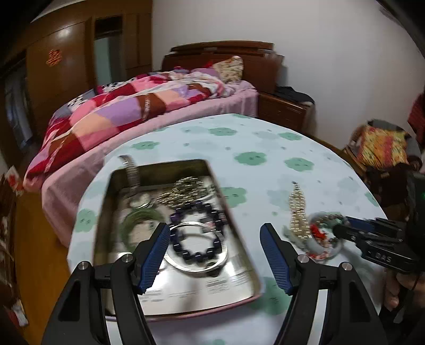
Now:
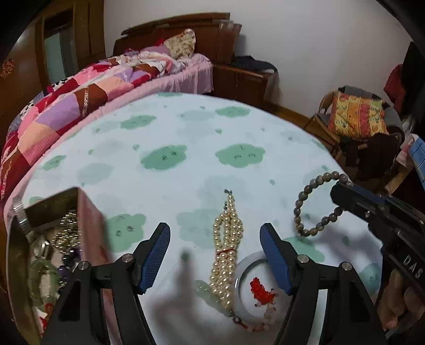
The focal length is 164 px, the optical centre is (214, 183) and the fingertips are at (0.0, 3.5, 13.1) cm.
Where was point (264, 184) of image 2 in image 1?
[315, 182]
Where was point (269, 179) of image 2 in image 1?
[317, 180]
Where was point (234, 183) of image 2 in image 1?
[297, 179]
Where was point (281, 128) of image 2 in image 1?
[322, 151]
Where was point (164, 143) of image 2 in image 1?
[248, 150]
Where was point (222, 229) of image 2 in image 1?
[293, 200]
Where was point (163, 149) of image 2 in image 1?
[249, 153]
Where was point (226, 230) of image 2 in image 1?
[297, 201]
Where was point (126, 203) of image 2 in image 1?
[230, 181]
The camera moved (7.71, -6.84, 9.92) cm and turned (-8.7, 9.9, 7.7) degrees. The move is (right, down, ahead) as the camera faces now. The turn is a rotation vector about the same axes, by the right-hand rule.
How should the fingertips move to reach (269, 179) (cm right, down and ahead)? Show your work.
In image 1: (317, 180)
Lens distortion: too large to triangulate
Depth ≈ 19.9 cm
Right of the camera ≈ 7.0 cm
Down from the camera ≈ -0.5 cm
Offset = (right, down, depth) - fingertips = (7.0, -0.5, 19.9) - (0.0, 3.5, 13.1) = (7.0, -4.0, 6.8) cm
Between the fingers? no
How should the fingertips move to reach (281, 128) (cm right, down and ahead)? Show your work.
In image 1: (322, 151)
Lens distortion: too large to triangulate
Depth ≈ 26.8 cm
Right of the camera ≈ 12.2 cm
Down from the camera ≈ -9.9 cm
Offset = (right, down, depth) - fingertips = (12.2, -9.9, 26.8) - (0.0, 3.5, 13.1) = (12.2, -13.4, 13.7) cm
Between the fingers? no
